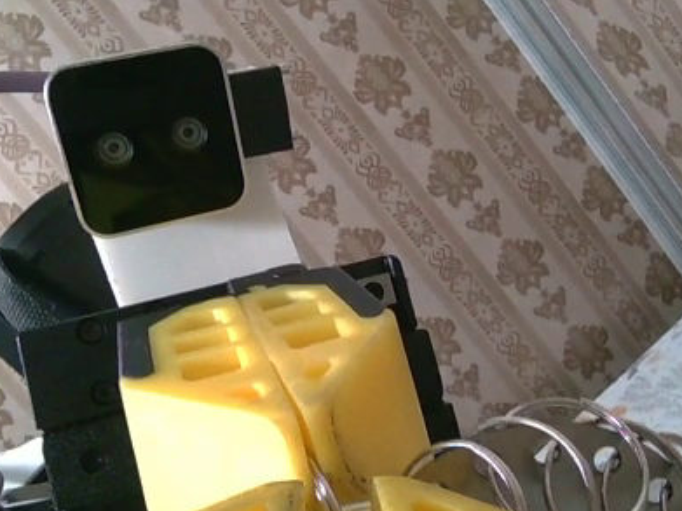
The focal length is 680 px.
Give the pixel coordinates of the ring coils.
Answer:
(639, 492)

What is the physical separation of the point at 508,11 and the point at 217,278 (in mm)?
702

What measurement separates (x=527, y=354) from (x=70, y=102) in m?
0.74

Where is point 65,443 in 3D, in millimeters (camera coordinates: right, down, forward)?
(-65, 44, 159)

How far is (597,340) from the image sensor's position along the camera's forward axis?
840mm

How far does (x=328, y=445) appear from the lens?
0.314 feet

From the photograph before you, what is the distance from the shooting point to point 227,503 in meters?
0.08

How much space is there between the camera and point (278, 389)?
104 millimetres

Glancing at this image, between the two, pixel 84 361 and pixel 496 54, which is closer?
pixel 84 361

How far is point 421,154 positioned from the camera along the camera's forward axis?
78.5cm

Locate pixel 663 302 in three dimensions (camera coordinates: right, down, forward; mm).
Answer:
(403, 59, 854)

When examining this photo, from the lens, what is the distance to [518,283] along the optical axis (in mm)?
817

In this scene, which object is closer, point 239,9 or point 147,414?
point 147,414

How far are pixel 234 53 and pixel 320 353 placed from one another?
2.226 feet

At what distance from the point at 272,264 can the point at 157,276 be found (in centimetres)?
3.0

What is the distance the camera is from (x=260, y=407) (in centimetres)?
9.9

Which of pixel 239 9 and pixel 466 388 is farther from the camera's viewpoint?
pixel 466 388

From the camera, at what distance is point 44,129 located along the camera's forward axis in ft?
2.32
